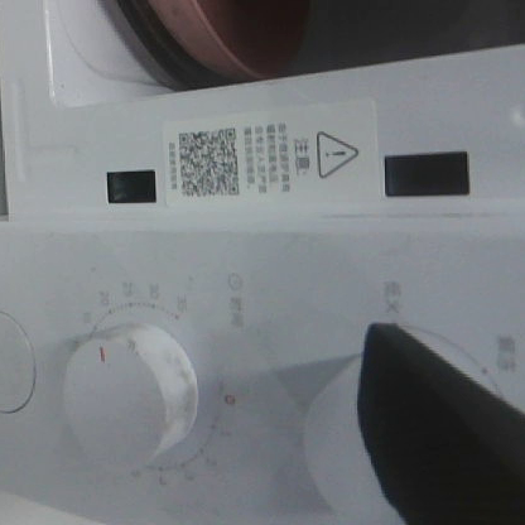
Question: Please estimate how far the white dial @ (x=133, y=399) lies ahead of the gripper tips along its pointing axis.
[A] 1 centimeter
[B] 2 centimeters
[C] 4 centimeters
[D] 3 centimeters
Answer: C

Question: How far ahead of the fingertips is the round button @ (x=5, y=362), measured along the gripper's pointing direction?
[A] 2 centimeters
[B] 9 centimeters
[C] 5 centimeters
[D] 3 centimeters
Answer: B

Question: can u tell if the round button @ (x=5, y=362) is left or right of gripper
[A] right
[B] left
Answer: B

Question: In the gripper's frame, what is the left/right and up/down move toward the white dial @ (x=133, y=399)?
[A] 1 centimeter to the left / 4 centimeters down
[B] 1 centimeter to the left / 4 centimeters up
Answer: A

